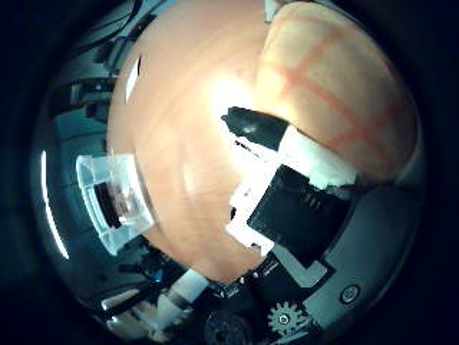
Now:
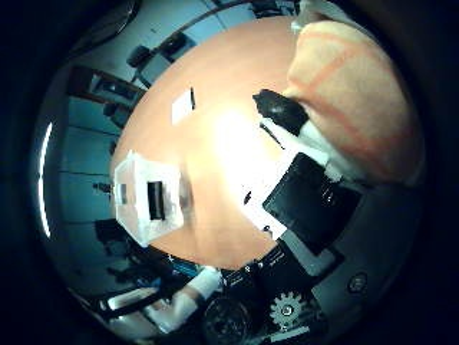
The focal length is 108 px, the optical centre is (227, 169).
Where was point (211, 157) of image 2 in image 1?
[148, 134]
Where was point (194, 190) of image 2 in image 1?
[146, 184]
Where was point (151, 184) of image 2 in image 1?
[97, 188]
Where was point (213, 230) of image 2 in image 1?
[176, 237]
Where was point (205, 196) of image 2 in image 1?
[155, 193]
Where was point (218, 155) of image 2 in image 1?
[153, 129]
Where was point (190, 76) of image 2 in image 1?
[142, 45]
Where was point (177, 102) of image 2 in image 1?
[129, 77]
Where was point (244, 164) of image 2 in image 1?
[182, 135]
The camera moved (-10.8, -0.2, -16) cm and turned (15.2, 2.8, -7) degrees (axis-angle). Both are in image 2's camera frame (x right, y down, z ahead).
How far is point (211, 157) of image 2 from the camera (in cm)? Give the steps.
In image 1: (148, 134)
Lens distortion: too large to triangulate
Depth ≈ 34.5 cm
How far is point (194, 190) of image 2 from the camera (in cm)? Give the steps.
In image 1: (146, 184)
Lens distortion: too large to triangulate
Depth ≈ 37.0 cm
